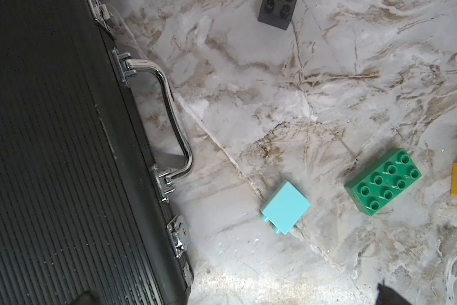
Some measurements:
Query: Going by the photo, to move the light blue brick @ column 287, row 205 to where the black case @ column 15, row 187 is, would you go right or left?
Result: Left
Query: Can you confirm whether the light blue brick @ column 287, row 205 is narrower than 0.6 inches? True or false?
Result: False
